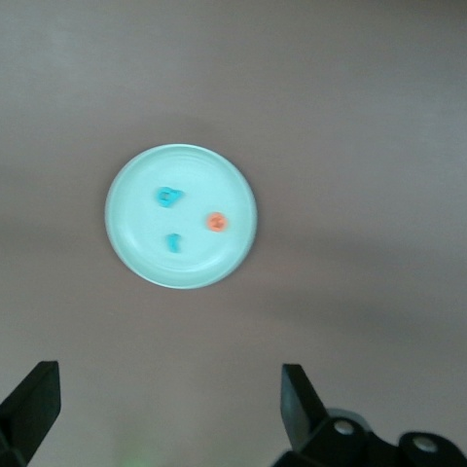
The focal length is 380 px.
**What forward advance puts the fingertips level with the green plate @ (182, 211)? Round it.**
~37 cm.

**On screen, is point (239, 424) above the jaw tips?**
No.

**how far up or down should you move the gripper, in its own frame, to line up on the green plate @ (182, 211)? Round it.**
Up by 5 cm.

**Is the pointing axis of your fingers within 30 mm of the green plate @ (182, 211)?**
No.

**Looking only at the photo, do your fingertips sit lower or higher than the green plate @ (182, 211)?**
Lower.

